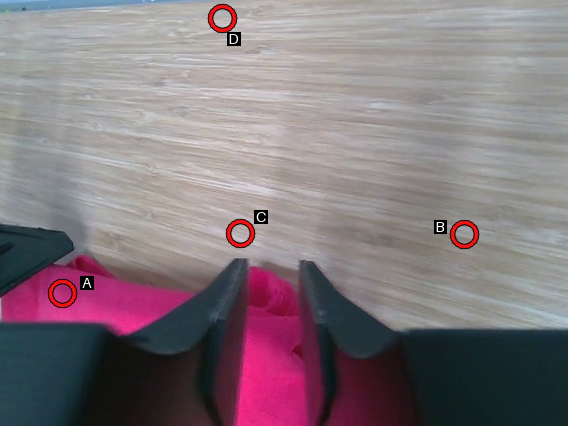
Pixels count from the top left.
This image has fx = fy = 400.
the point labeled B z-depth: 17.3 centimeters
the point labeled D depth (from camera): 23.5 centimeters
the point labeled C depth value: 22.5 centimeters
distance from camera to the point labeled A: 24.7 centimeters
